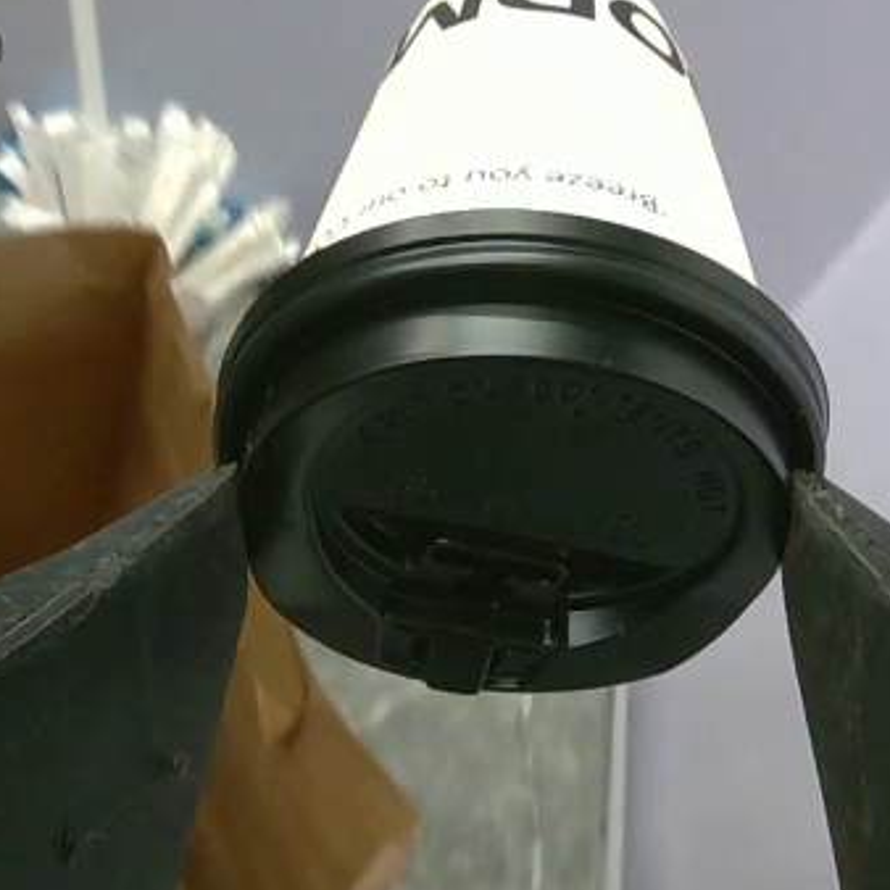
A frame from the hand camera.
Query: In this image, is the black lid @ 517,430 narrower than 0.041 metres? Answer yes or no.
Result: No
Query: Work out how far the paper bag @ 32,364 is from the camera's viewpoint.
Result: Close to 41.9 centimetres.
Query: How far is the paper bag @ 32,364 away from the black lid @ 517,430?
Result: Best guess: 35.3 centimetres.
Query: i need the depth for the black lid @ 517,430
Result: Somewhere near 13.3 centimetres.
